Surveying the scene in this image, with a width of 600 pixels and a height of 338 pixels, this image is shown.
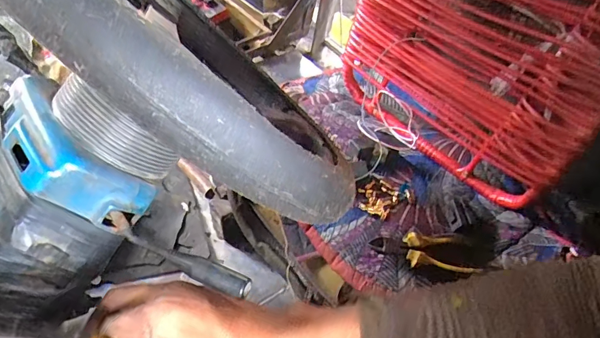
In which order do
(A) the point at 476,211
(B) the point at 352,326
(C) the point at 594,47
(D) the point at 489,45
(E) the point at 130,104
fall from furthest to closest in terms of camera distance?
(A) the point at 476,211 > (D) the point at 489,45 > (C) the point at 594,47 > (B) the point at 352,326 > (E) the point at 130,104

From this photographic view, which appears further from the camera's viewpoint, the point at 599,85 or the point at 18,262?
the point at 599,85

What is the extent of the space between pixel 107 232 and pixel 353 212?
353 mm

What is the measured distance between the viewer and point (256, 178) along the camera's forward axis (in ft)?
0.701

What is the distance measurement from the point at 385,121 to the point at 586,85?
1.032ft

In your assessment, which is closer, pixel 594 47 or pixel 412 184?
pixel 594 47

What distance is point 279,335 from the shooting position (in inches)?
11.23

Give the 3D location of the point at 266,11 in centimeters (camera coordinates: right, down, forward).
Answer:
(-8.0, -38.0, 106.5)

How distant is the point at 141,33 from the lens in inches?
7.10

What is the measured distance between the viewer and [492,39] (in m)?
0.559

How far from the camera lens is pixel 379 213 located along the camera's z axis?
60.3cm

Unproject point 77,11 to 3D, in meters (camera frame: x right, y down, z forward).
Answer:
(-0.086, -0.061, 0.170)

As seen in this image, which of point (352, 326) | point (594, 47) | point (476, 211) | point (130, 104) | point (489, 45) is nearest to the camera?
point (130, 104)

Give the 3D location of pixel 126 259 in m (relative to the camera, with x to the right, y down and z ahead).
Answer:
(-0.348, 0.183, 0.886)

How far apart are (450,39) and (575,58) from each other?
0.553ft

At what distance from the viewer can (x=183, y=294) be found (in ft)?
0.929

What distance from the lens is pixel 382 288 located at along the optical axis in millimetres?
564

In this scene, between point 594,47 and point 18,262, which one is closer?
point 18,262

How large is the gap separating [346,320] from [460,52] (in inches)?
18.01

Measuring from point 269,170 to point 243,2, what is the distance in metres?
1.011

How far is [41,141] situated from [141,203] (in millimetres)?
80

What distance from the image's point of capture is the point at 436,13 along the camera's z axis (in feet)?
2.010

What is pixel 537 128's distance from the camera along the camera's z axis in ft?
1.787
